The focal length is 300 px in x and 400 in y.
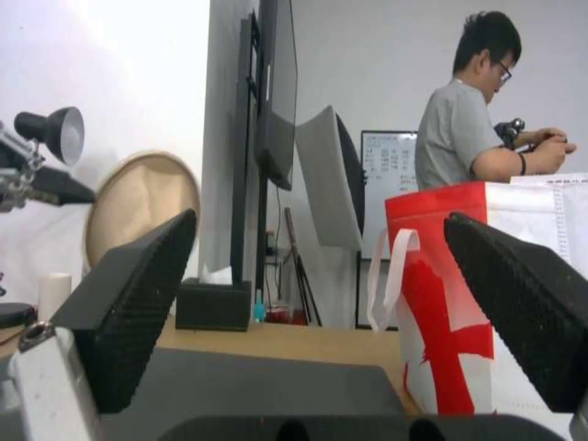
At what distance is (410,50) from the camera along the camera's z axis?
300.9 centimetres

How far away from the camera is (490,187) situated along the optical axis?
1.178 ft

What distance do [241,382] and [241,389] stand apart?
2.4cm

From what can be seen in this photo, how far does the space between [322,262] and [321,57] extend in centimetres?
173.1

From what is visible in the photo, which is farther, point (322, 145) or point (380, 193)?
point (380, 193)

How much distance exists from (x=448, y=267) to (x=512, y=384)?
0.12m

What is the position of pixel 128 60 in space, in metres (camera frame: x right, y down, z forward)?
(-0.543, -0.393, 0.941)

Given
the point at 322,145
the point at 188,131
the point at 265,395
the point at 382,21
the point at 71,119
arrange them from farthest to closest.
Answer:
1. the point at 382,21
2. the point at 322,145
3. the point at 188,131
4. the point at 71,119
5. the point at 265,395

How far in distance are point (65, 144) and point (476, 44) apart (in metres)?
1.44

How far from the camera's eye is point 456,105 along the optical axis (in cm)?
107.5

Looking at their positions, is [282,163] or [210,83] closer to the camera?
[210,83]

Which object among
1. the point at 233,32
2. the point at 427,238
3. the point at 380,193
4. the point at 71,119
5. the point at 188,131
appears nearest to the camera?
the point at 427,238

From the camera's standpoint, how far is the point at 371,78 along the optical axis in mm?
3112

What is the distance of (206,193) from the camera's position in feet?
3.21

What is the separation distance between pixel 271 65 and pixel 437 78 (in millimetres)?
2632

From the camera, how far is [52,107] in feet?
3.12

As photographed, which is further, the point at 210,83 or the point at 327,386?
the point at 210,83

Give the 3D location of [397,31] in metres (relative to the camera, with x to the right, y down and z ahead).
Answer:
(1.037, -1.485, 3.043)

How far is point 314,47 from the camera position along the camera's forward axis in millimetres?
3299

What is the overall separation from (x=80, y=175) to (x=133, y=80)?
290 millimetres

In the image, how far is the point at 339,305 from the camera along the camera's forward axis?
341.4cm

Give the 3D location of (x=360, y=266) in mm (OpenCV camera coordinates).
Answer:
(583, 304, 2749)

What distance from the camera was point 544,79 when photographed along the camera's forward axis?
2844 mm
